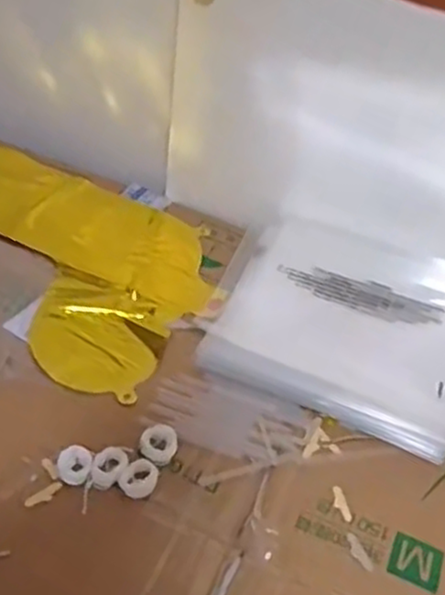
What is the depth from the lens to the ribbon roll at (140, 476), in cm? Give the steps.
Edge pixels: (149, 461), (127, 496)
True size across the view ≈ 2.9 cm
Size in pixels = sqrt((149 - 127)^2 + (496 - 461)^2) = 41 px
Focal length ≈ 730 px
Depth = focal length * true size / size in pixels = 730 * 2.9 / 41 = 51.6 cm
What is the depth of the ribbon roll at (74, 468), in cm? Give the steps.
Edge pixels: (74, 444), (74, 486)
True size across the view ≈ 2.9 cm
Size in pixels = 486 - 444 = 42 px
Depth = focal length * true size / size in pixels = 730 * 2.9 / 42 = 50.4 cm
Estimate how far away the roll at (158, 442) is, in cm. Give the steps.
Edge pixels: (158, 423), (158, 467)
True size across the view ≈ 3.1 cm
Size in pixels = 467 - 423 = 44 px
Depth = focal length * true size / size in pixels = 730 * 3.1 / 44 = 51.4 cm
